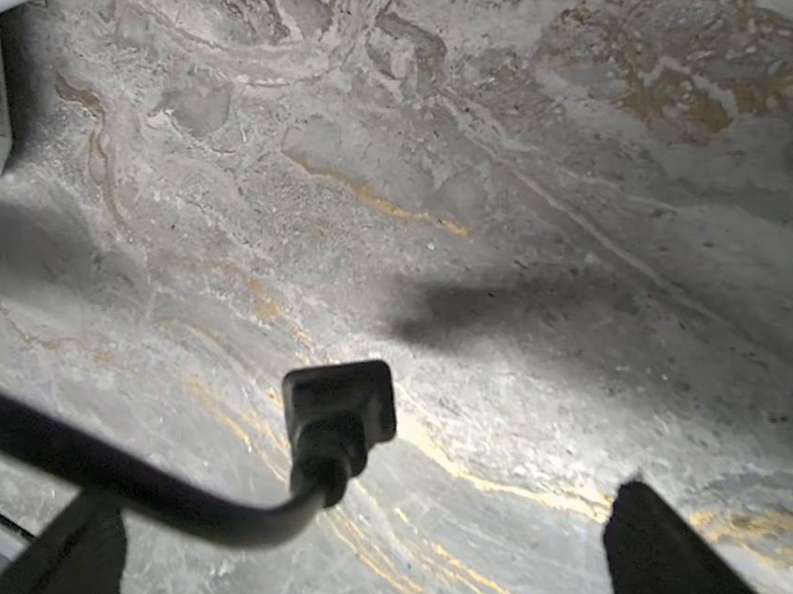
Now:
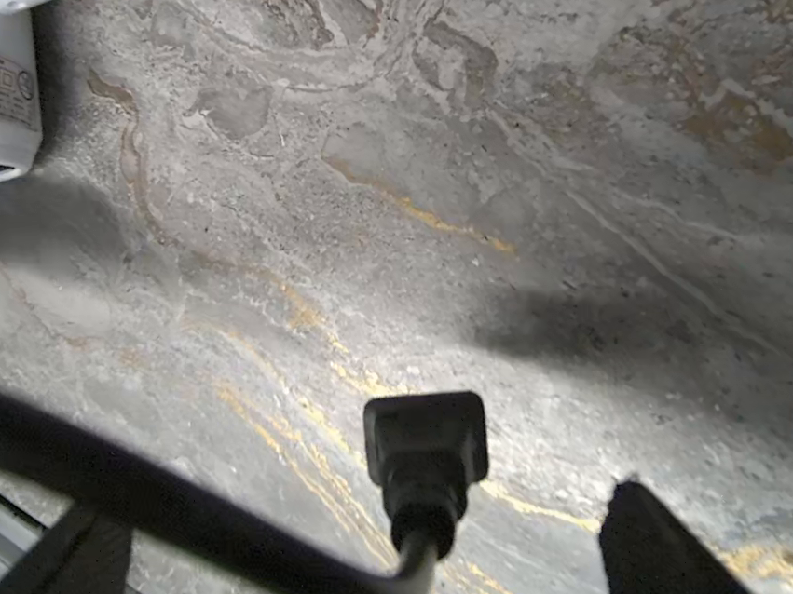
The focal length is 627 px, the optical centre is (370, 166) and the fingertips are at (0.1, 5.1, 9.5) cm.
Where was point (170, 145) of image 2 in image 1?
[136, 146]
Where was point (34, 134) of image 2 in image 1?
[3, 140]
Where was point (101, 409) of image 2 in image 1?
[75, 409]
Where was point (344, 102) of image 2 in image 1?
[301, 96]
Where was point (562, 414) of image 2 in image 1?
[517, 392]
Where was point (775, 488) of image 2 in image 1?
[722, 453]
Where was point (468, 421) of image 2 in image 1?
[373, 384]
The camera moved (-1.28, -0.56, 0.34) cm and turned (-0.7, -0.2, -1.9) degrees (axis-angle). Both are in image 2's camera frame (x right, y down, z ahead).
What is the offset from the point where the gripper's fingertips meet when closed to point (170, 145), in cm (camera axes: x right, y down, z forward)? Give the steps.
Same point in image 1: (136, 146)
Lens distortion: small
Without the rotation = (136, 146) rotated by (0.7, 0.2, 1.9) degrees = (139, 131)
Disparity in x = 139 - 170 = -31 px
Pixels from centre = 139 - 370 = -231 px
Depth = (focal length × move right - pixels from centre × move ahead) / disparity = (627 × (-1.28) - (-231) × 0.34) / (-31) = (-802.56 - (-78.54)) / (-31) = -724.02 / (-31) = 23.4 cm
Right of the camera = (x - centre x) × depth / focal length = (170 - 370) × 23.4 / 627 = -7.5 cm
Down from the camera = (y - centre y) × depth / focal length = (145 - 166) × 23.4 / 627 = -0.8 cm
Offset = (right, down, depth) - fingertips = (-7.5, -0.8, 23.4) - (0.1, 5.1, 9.5) = (-7.6, -5.9, 13.9) cm
Between the fingers? no
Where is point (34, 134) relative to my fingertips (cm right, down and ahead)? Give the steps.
Same point in image 1: (3, 140)
Lens distortion: small
Without the rotation = (3, 140) rotated by (0.7, 0.2, 1.9) degrees = (7, 120)
Disparity in x = 7 - 34 = -27 px
Pixels from centre = 7 - 370 = -363 px
Depth = (focal length × move right - pixels from centre × move ahead) / disparity = (627 × (-1.28) - (-363) × 0.34) / (-27) = (-802.56 - (-123.42)) / (-27) = -679.14 / (-27) = 25.2 cm
Right of the camera = (x - centre x) × depth / focal length = (34 - 370) × 25.2 / 627 = -13.5 cm
Down from the camera = (y - centre y) × depth / focal length = (134 - 166) × 25.2 / 627 = -1.3 cm
Offset = (right, down, depth) - fingertips = (-13.5, -1.3, 25.2) - (0.1, 5.1, 9.5) = (-13.6, -6.4, 15.7) cm
Between the fingers? no
